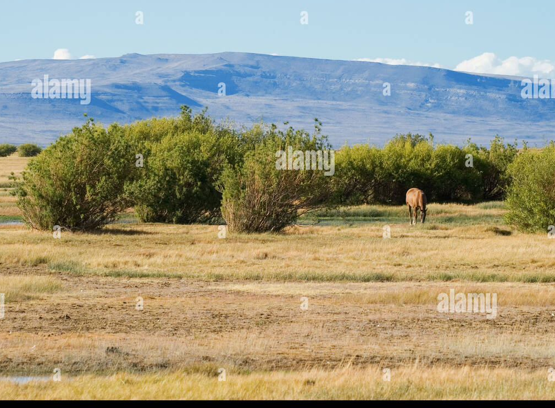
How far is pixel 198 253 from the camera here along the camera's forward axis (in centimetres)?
2879

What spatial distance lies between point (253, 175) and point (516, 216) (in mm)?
11528

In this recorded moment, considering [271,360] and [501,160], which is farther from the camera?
[501,160]

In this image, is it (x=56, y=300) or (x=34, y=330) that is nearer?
(x=34, y=330)

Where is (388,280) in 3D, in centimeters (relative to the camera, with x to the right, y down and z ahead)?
(305, 212, 2439)

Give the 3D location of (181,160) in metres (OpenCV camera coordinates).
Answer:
(-4.48, -2.02, 41.41)

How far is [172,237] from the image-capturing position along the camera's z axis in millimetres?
33168

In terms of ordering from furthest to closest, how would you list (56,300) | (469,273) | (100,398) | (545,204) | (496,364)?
(545,204) > (469,273) > (56,300) > (496,364) > (100,398)

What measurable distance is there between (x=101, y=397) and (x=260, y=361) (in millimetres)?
3616

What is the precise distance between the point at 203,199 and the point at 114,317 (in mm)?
23683

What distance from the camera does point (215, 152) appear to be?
44.9 m

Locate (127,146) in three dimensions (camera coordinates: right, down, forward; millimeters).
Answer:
(-5983, -2287, 35633)

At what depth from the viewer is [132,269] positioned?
25.5 m

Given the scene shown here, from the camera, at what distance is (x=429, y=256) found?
2860 centimetres

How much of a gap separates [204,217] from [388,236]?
1134 centimetres

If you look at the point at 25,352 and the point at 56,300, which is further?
the point at 56,300

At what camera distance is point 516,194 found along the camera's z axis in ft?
124

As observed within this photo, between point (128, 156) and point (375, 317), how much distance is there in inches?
768

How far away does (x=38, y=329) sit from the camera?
16662mm

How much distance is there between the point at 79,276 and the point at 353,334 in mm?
10554

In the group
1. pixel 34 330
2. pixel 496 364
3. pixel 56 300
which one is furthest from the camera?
pixel 56 300

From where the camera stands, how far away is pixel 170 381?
466 inches
